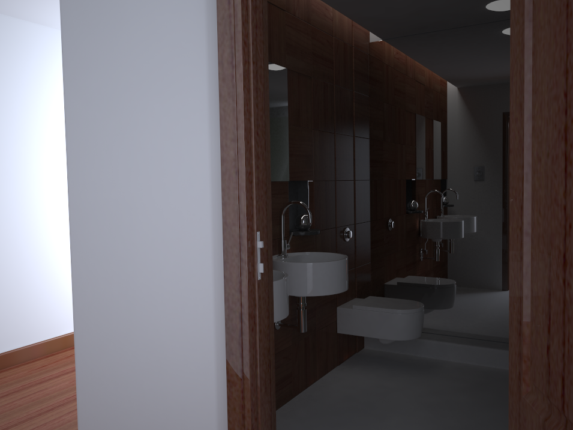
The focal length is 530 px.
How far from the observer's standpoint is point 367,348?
13.2 feet

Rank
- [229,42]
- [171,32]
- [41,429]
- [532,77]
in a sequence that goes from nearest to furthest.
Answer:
[532,77] → [229,42] → [171,32] → [41,429]

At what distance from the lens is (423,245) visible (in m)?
3.93

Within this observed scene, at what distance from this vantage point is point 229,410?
1.54 meters

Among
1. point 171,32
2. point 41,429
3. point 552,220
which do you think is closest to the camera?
point 552,220

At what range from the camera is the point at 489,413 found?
2.88 meters

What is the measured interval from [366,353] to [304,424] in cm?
125

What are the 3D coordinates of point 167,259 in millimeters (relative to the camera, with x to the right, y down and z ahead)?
(-380, 140, 1692)

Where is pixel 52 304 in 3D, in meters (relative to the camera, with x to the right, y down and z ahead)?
(-1.79, 0.68, 4.06)

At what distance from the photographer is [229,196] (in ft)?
4.89

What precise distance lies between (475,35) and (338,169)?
1328 millimetres

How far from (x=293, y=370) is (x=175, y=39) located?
2.12 m

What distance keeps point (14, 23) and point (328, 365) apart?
128 inches

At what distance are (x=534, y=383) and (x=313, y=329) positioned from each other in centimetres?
238

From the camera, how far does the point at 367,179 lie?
406 centimetres

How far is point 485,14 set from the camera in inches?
136

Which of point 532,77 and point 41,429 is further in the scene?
point 41,429

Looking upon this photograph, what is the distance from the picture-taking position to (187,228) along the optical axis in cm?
164

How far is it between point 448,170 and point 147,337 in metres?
2.71

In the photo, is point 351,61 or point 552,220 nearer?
point 552,220

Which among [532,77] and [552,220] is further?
[532,77]

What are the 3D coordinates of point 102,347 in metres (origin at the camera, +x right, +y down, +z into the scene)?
(-0.65, 0.47, 1.87)

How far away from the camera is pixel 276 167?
2.92 metres
